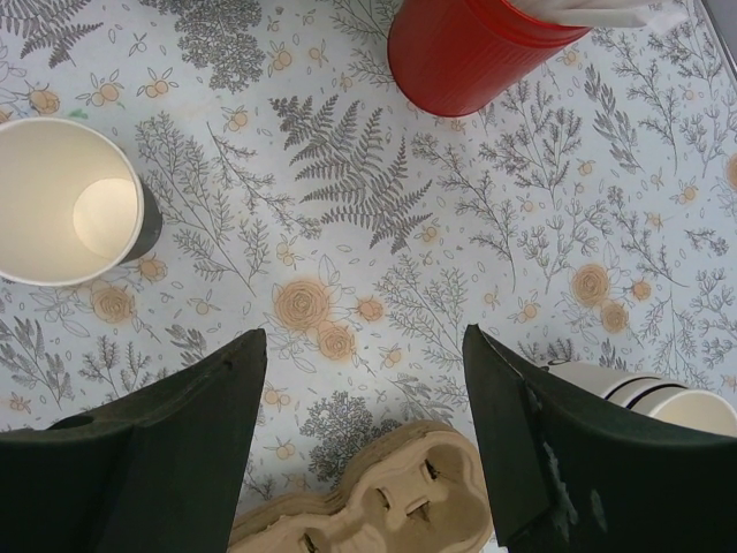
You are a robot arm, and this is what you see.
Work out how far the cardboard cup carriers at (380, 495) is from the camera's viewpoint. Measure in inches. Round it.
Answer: 14
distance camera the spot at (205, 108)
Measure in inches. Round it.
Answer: 14
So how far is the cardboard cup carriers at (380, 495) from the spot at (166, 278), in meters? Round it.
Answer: 0.24
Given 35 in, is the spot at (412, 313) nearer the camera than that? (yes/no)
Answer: Yes
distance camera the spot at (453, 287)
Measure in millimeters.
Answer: 391
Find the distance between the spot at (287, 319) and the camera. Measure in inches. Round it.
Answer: 14
